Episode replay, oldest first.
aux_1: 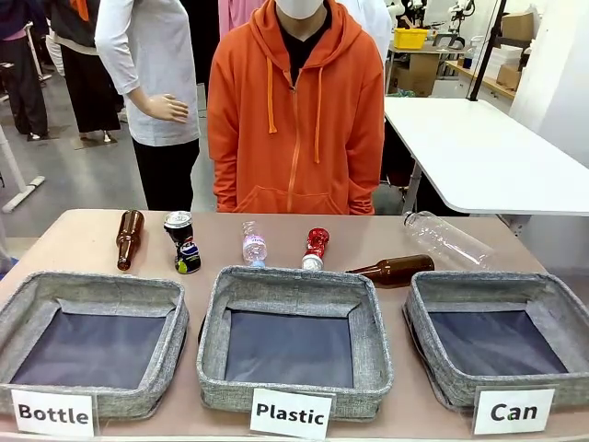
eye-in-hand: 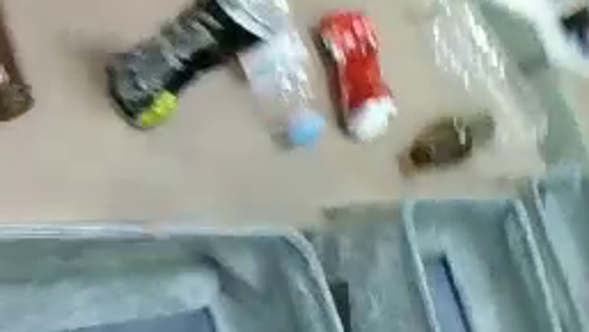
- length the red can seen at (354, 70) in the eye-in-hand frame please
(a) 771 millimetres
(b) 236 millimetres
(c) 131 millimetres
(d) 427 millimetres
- c
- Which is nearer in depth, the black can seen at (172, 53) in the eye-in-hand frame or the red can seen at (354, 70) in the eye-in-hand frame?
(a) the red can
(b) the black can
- b
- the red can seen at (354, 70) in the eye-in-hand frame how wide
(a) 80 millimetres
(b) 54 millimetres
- b
